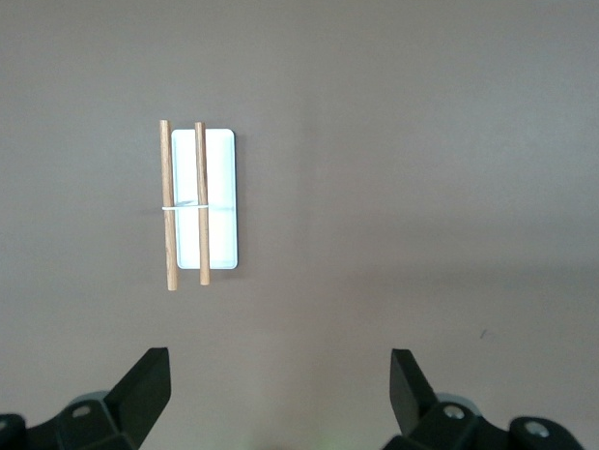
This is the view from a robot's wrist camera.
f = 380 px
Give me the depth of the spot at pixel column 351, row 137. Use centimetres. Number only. 63.8
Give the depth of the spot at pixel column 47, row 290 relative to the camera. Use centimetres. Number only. 68.0
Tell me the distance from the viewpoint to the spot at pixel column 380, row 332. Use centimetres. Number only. 67.4
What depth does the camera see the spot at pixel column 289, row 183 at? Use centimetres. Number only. 64.9
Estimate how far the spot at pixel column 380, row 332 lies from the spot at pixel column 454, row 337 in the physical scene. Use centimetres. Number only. 13.6
